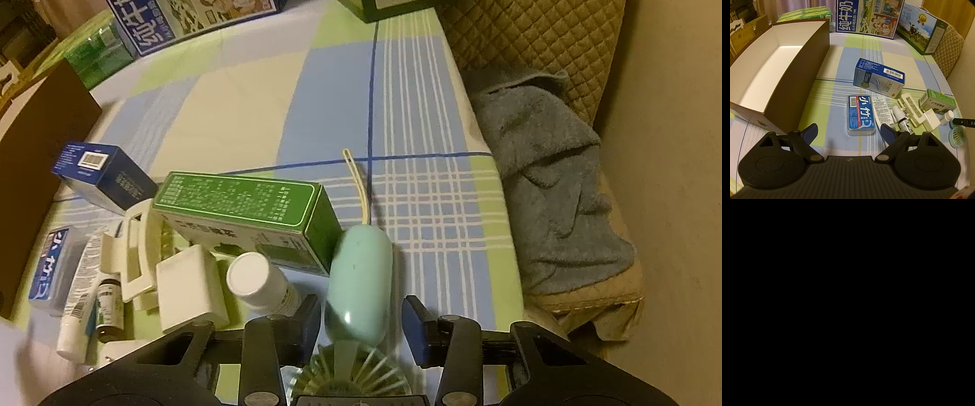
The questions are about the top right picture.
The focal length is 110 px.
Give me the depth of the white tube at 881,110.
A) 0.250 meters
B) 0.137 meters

A)

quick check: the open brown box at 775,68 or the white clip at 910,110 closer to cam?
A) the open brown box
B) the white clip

B)

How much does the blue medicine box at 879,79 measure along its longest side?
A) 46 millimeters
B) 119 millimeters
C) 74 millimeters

B)

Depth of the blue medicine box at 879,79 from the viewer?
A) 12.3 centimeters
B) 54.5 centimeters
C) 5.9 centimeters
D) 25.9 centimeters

D)

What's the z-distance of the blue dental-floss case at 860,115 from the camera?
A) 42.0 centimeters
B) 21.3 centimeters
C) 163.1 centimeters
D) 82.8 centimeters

B)

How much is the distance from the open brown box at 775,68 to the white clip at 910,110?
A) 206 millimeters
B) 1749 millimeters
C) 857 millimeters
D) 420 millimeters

D)

